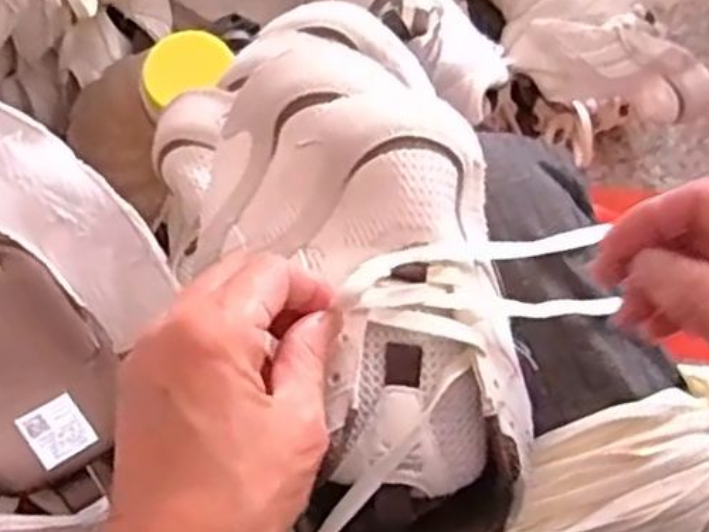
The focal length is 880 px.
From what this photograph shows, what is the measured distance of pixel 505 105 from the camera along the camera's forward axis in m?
0.865

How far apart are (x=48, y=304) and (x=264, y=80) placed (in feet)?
0.471

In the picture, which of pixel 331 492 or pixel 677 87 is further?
pixel 677 87

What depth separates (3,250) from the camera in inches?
15.41

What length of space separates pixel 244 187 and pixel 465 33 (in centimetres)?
50.0

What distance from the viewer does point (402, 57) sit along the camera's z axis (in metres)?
0.464

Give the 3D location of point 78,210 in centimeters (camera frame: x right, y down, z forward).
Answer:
(-12.8, -2.6, 40.2)

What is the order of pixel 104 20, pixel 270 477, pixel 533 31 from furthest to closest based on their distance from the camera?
pixel 533 31
pixel 104 20
pixel 270 477

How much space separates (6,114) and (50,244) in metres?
0.063

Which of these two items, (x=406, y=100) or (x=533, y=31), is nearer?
(x=406, y=100)

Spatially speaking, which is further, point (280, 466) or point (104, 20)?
point (104, 20)

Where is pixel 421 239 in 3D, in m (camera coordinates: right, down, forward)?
(0.029, -0.011, 0.373)

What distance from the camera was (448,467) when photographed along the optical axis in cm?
36.7

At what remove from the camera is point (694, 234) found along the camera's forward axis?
0.347 m

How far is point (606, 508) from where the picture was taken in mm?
405

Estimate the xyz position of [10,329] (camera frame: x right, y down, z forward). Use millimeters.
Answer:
(-152, 28, 381)

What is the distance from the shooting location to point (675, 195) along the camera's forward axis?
13.42 inches

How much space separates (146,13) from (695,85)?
0.526 m

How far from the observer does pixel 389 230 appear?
0.372 meters

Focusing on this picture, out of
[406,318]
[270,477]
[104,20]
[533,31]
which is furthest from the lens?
[533,31]

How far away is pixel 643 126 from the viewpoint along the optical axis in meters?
0.936

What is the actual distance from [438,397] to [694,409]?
13.1 cm

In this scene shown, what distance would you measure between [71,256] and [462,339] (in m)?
0.185
